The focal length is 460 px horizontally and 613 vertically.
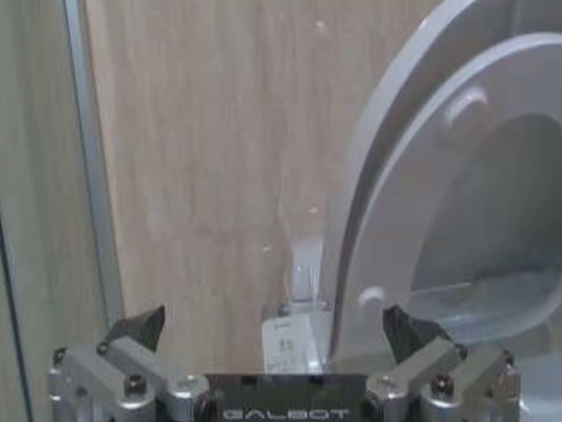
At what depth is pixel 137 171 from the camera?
975mm

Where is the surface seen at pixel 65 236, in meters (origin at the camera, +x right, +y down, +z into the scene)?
(-0.434, 0.038, 0.896)

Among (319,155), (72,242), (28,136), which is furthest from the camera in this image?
(319,155)

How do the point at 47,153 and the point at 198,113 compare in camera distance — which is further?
the point at 198,113

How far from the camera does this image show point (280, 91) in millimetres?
976

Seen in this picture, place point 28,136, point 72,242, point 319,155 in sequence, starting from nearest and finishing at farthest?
1. point 28,136
2. point 72,242
3. point 319,155

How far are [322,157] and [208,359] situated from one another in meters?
0.43

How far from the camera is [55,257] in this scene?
85.6 centimetres

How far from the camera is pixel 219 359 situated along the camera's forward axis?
1041mm

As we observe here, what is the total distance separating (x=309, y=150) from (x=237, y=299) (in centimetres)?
29.8

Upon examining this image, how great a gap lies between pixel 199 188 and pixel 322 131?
28.4 cm

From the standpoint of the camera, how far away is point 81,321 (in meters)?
0.92

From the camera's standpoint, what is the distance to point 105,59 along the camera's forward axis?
0.93 metres

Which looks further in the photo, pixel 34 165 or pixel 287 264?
pixel 287 264

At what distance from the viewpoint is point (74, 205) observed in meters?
0.91

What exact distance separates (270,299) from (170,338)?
0.23 m

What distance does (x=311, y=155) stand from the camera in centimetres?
100.9

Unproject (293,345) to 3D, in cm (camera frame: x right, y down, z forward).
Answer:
(1.7, 16.4, 76.3)

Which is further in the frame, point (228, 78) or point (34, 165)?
point (228, 78)

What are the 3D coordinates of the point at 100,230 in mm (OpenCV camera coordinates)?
(-382, 31, 946)

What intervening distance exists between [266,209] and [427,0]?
484mm

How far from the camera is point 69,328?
2.883ft

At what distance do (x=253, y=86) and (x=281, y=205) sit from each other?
0.671 ft
